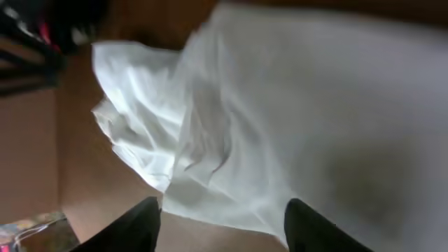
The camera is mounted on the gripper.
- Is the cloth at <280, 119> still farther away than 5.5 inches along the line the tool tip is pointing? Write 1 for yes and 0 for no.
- 0
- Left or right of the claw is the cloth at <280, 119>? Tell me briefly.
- Easy: right.
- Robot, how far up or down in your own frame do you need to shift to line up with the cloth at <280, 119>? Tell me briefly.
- Should be 0.3 inches up.
